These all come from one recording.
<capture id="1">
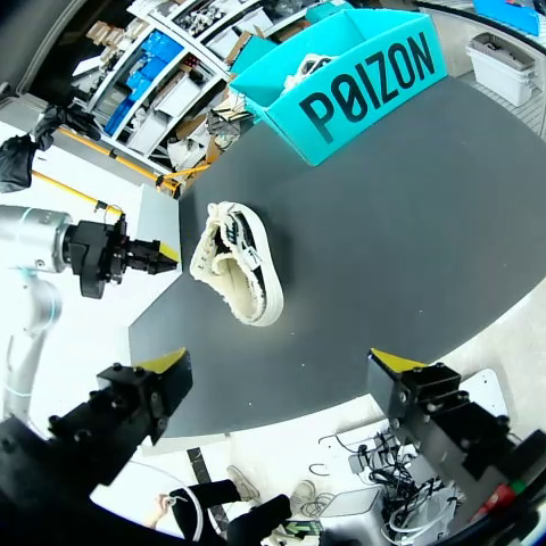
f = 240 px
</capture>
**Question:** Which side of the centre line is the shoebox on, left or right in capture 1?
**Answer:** right

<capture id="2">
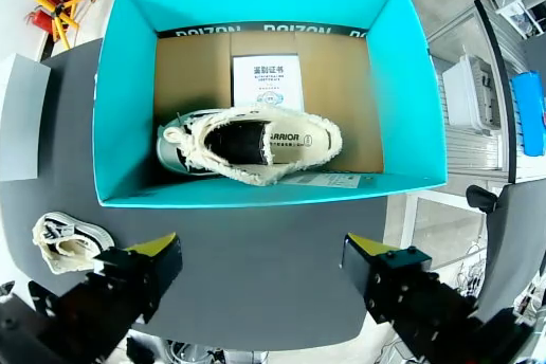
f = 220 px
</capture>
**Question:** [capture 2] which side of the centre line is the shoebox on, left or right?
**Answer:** left

